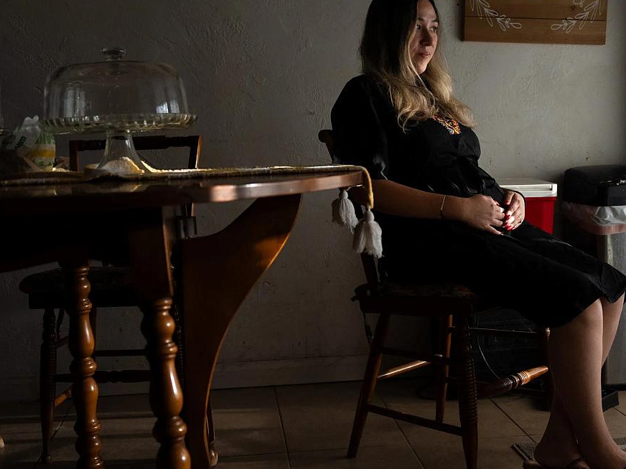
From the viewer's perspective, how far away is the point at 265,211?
4.38 ft

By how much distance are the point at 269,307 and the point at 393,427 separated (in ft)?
2.50

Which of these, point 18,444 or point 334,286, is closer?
point 18,444

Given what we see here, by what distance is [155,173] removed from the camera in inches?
59.4

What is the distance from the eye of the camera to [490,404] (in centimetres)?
264

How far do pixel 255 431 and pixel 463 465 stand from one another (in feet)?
2.36

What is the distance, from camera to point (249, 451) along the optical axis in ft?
7.65

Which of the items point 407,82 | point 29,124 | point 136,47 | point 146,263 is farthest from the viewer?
point 136,47

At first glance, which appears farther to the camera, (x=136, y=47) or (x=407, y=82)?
(x=136, y=47)

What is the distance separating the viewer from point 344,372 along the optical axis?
9.88 feet

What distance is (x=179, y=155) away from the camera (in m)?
2.87

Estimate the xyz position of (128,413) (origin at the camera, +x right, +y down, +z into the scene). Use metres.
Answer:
(-0.66, 0.64, 2.71)

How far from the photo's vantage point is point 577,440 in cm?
193

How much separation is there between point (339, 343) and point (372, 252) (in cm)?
159

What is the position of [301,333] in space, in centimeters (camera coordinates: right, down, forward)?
(-4, 40, 300)

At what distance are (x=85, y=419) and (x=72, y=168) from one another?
42.6 inches

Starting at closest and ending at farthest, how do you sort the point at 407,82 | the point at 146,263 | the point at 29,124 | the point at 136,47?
the point at 146,263, the point at 29,124, the point at 407,82, the point at 136,47

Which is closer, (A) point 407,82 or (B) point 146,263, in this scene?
(B) point 146,263

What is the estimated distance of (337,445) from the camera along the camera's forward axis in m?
2.35

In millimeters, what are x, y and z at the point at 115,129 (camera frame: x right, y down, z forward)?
(-394, -211, 1527)

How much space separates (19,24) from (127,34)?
0.37 metres

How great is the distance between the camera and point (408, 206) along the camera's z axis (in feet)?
6.64

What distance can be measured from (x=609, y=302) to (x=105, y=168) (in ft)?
4.28
